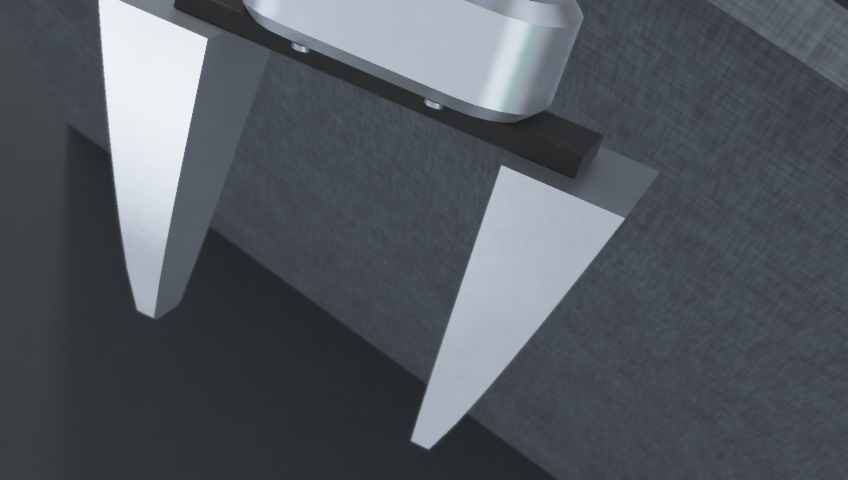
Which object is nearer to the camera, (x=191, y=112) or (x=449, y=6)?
(x=449, y=6)

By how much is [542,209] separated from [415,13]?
51 millimetres

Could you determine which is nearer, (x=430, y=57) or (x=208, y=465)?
(x=430, y=57)

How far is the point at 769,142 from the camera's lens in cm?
44.1

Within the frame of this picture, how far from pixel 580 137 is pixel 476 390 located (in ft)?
0.21

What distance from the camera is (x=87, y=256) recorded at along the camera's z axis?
1.22 metres

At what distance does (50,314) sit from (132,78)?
89.5 cm

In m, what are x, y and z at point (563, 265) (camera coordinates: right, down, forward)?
(0.031, 0.006, 0.328)

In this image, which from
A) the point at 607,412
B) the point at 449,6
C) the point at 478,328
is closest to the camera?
the point at 449,6

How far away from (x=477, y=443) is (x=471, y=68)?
2.897 ft

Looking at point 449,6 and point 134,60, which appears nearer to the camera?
point 449,6

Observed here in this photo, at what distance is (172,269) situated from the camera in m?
0.38

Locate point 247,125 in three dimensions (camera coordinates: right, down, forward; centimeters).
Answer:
(-10.2, -6.6, 84.7)

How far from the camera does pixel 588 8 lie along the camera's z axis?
1.456 feet

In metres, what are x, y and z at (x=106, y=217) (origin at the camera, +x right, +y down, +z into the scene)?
(-0.266, -0.019, 1.232)

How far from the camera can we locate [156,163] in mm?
358

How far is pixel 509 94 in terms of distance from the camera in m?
0.32

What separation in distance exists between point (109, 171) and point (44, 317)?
135 mm

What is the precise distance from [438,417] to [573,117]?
7.55 inches

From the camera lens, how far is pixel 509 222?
32.9 cm

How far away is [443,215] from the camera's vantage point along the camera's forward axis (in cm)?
74.0

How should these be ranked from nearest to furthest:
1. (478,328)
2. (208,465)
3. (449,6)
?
1. (449,6)
2. (478,328)
3. (208,465)

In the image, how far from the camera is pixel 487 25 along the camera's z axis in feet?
1.04
